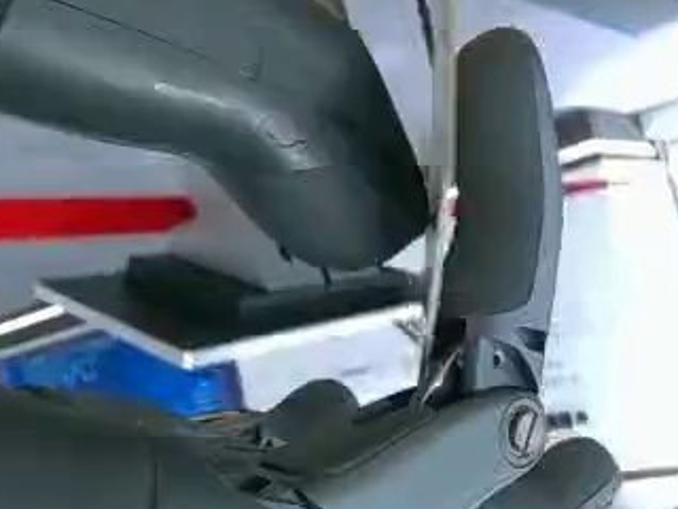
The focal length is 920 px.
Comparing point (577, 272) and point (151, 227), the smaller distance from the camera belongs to point (151, 227).
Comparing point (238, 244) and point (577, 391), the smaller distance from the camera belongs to point (238, 244).
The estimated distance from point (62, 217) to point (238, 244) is 8.2in.
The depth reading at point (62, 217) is 44.2in.
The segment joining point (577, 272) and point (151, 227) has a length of 192.9in.
